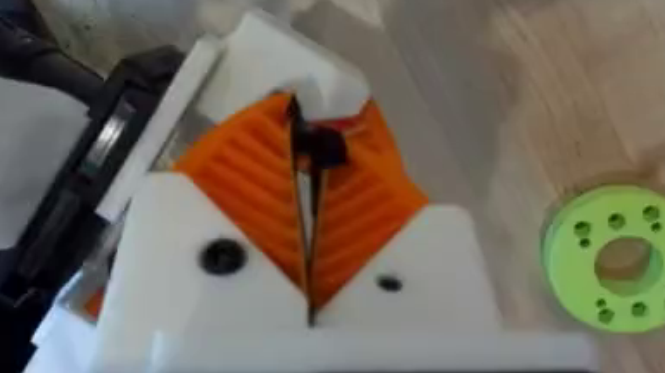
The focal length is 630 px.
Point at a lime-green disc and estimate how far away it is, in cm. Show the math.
Pixel: (626, 303)
Edges: (625, 185), (625, 332)
Span in pixels = 332 - 185 = 147 px
True span ≈ 9.1 cm
Distance = focal length * true span / span in pixels = 630 * 9.1 / 147 = 39.0 cm
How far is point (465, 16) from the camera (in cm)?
37.4
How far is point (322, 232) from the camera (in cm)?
15.8
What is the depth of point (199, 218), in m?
0.150
